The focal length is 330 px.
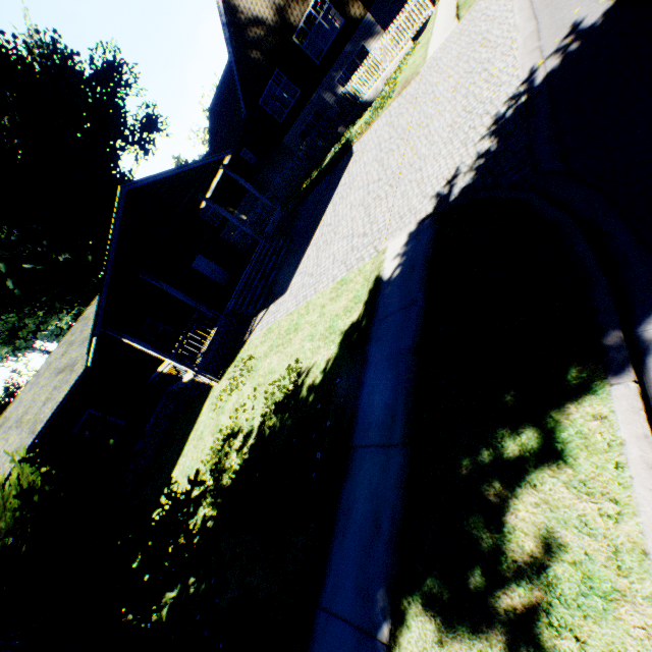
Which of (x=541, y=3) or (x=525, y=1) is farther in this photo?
(x=525, y=1)

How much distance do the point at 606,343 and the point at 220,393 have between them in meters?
11.5

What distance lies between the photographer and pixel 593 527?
222cm

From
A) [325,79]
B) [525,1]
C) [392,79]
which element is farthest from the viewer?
[325,79]

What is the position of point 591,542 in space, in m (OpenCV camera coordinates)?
(1.78, 1.45, 2.19)

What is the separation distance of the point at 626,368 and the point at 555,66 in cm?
577

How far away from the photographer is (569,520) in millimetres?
2334

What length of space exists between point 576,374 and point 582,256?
131 cm

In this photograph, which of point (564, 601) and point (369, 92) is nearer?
point (564, 601)

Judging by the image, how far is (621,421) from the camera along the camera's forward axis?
7.82ft

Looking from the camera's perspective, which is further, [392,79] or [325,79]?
[325,79]

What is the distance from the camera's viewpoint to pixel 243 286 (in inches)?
593

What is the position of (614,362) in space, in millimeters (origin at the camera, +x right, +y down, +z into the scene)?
(2308, 289, 2605)

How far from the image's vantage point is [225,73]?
107 feet

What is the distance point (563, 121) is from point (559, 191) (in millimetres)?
1448

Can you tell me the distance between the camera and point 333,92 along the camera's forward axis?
22750mm

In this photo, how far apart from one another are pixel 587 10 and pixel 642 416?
285 inches

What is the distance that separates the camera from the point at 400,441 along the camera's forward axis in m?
3.95

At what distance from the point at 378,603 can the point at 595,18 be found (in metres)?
8.86

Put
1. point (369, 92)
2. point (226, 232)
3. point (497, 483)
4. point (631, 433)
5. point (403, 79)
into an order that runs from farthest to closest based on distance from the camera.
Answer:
1. point (226, 232)
2. point (369, 92)
3. point (403, 79)
4. point (497, 483)
5. point (631, 433)

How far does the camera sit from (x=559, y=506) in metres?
2.42

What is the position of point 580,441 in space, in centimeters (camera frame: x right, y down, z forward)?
(197, 89, 252)

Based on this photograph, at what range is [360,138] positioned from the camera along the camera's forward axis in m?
15.5
